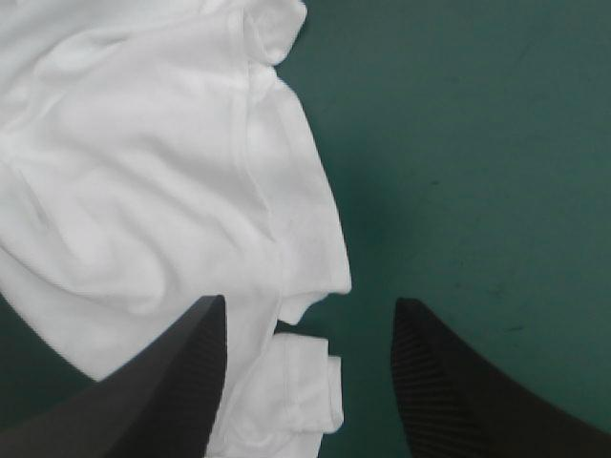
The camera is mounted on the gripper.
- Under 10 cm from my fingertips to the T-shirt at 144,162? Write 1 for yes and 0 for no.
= 0
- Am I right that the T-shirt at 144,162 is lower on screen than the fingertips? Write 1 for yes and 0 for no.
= 0
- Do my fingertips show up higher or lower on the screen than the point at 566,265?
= lower
